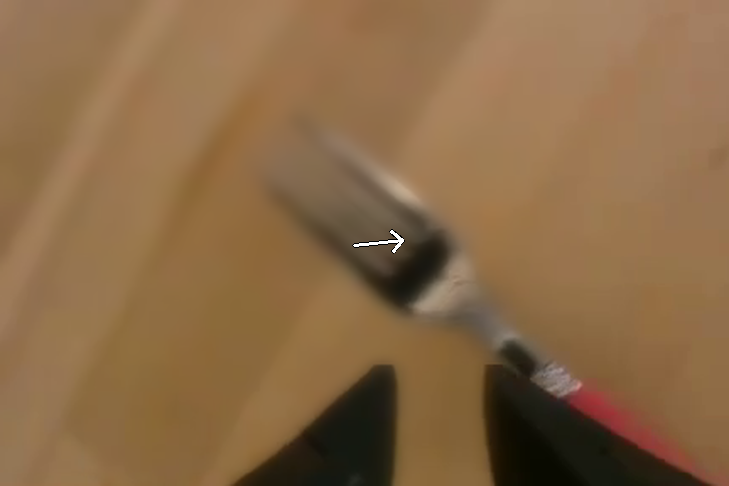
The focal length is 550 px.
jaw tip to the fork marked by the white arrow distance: 0.066 meters
